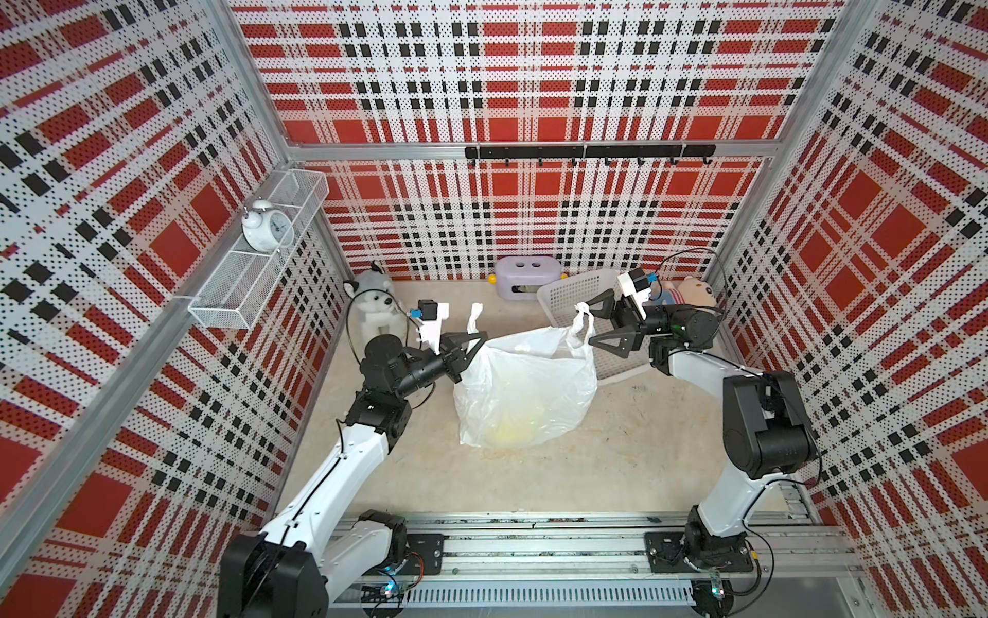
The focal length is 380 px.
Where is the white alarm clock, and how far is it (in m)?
(265, 228), 0.709 m
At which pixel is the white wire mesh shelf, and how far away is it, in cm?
(269, 236), 71.2 cm
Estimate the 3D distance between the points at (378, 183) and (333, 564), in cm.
86.1
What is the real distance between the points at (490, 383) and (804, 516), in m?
0.750
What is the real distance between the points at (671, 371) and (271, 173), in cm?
97.8
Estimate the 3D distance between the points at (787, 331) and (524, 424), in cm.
68.7
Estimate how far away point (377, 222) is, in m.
1.100
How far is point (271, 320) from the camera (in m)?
0.875
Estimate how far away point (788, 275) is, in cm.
92.4
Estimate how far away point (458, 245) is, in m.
1.184
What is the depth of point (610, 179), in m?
1.009
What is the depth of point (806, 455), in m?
0.496
